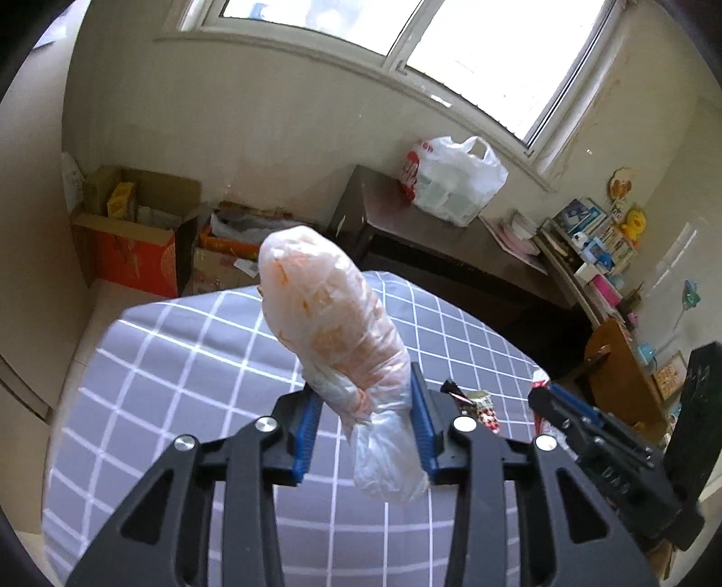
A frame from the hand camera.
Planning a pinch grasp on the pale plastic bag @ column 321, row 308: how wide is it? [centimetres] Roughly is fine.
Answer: 4 centimetres.
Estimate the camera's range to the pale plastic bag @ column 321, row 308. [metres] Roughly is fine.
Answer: 0.10 metres.
